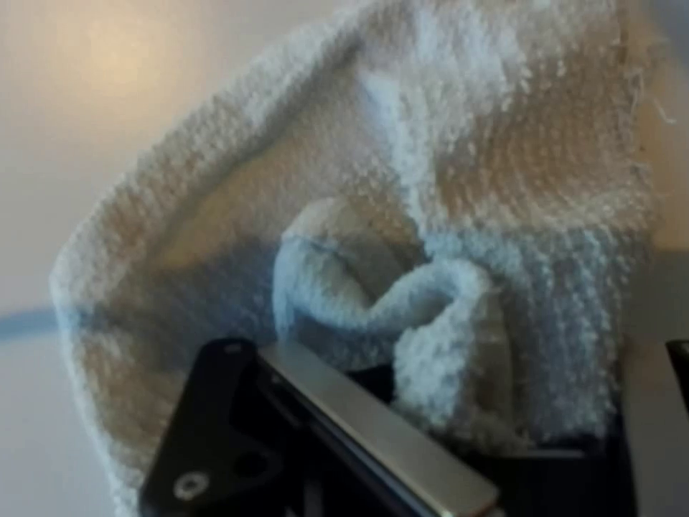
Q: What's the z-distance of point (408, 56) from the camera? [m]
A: 0.128m.
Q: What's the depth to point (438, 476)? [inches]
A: 3.1in.
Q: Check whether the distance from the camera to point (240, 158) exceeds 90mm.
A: Yes.
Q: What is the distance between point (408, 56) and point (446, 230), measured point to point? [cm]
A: 4.4cm.
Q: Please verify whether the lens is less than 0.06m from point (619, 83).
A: No.
